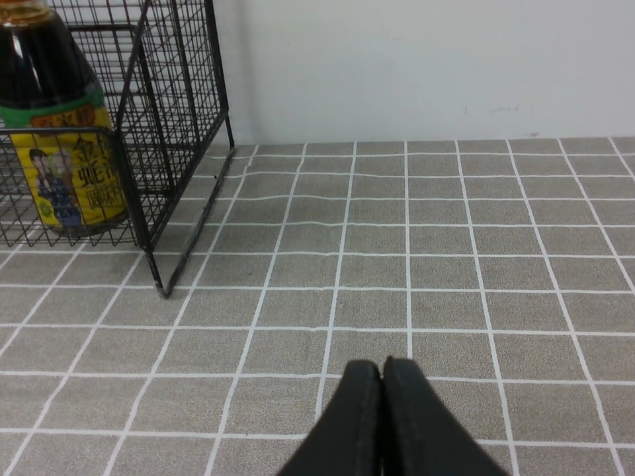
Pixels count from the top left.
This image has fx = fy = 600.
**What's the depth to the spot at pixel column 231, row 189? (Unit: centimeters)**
Depth: 53.5 centimeters.

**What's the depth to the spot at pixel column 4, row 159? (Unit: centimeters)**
Depth: 60.8 centimeters.

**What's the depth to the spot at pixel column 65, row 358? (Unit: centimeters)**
Depth: 36.9 centimeters.

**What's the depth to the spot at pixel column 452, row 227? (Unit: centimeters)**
Depth: 46.0 centimeters.

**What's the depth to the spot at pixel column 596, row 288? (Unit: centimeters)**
Depth: 38.6 centimeters.

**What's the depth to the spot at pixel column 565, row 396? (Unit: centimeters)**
Depth: 31.3 centimeters.

